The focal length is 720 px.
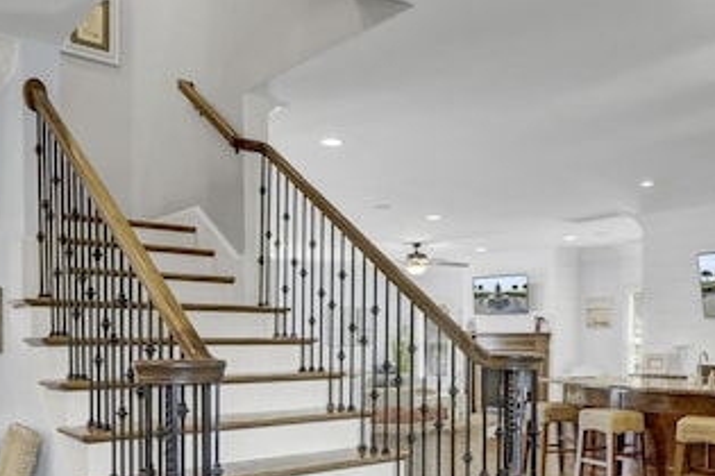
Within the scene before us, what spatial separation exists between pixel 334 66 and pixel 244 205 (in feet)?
3.30

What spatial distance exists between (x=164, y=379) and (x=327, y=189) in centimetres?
579

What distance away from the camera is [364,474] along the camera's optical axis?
330 cm

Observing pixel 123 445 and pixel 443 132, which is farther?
pixel 443 132

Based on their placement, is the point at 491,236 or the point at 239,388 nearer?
the point at 239,388

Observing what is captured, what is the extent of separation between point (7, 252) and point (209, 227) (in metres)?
1.32

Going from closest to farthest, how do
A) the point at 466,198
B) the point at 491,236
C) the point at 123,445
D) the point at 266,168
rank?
the point at 123,445 < the point at 266,168 < the point at 466,198 < the point at 491,236

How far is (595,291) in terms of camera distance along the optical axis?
1153 cm

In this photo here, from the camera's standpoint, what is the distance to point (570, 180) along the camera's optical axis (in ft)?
23.0

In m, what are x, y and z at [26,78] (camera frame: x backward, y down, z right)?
(-3.80, -0.79, -1.68)

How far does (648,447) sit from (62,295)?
4.89 m

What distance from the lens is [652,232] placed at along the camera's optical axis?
8.72m

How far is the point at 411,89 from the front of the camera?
460 centimetres

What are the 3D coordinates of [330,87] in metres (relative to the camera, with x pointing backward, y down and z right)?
(-4.56, -0.90, -0.17)

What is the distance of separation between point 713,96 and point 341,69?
7.82 ft

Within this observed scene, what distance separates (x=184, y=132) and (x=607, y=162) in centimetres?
357

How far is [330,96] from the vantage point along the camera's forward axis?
4741 millimetres

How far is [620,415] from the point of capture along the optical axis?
5829 millimetres

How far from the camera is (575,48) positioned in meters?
3.97

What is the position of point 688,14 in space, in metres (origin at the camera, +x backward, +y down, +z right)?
(-3.55, -1.04, 1.57)

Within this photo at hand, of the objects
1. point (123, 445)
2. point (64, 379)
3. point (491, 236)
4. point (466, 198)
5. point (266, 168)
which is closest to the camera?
point (123, 445)

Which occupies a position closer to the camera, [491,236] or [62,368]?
[62,368]

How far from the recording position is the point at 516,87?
4553 mm
